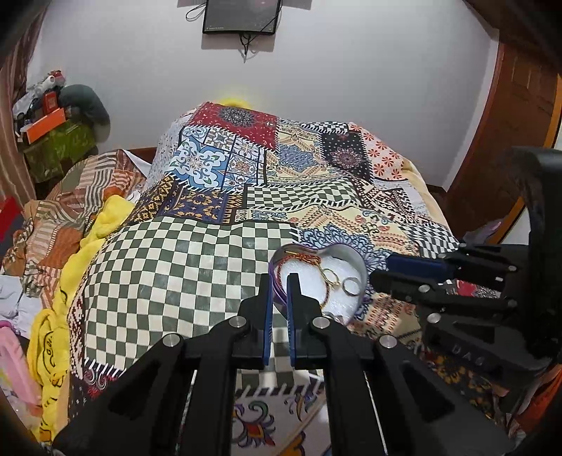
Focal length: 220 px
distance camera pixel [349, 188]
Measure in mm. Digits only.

383

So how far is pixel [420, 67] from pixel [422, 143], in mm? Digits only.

673

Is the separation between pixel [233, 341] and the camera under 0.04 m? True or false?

False.

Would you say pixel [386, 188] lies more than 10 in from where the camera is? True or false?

True.

